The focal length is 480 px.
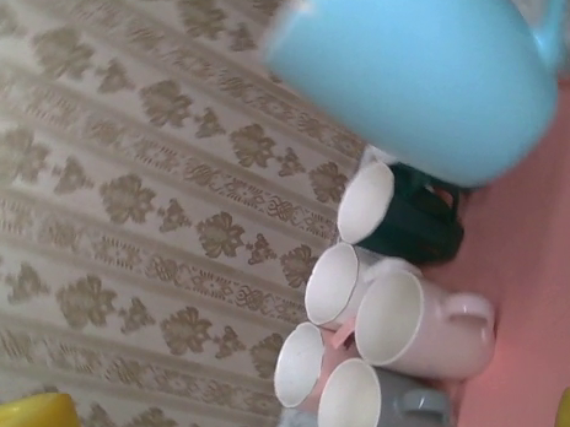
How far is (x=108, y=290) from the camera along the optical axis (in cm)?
62.2

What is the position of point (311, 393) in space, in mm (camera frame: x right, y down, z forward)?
(23, 159, 415)

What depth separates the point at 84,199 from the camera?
2.027 ft

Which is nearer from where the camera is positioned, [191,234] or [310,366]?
[310,366]

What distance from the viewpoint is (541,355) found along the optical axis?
35.9cm

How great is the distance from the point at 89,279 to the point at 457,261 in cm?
44.7

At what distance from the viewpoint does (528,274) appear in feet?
1.31

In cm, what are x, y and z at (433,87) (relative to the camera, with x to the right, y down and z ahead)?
(5.2, -4.4, 16.8)

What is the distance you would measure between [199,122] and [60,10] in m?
0.21

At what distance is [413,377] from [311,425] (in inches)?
9.70

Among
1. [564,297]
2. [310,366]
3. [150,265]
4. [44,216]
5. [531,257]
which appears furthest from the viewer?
[150,265]

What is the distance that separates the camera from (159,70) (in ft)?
2.19

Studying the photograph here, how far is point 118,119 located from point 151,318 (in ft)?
0.87

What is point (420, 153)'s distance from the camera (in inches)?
7.64

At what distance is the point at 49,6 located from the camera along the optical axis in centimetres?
61.5

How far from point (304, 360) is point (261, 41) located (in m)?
0.48

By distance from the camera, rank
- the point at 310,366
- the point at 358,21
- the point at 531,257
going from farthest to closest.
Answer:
1. the point at 310,366
2. the point at 531,257
3. the point at 358,21

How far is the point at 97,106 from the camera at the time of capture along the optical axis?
63.2cm

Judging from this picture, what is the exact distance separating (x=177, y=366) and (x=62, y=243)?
220 mm

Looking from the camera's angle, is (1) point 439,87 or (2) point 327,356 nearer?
(1) point 439,87

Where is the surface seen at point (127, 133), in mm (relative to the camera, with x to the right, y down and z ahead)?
(-207, -105, 645)

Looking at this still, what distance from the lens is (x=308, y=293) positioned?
48.8 cm

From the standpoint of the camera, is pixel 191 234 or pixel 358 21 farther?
pixel 191 234
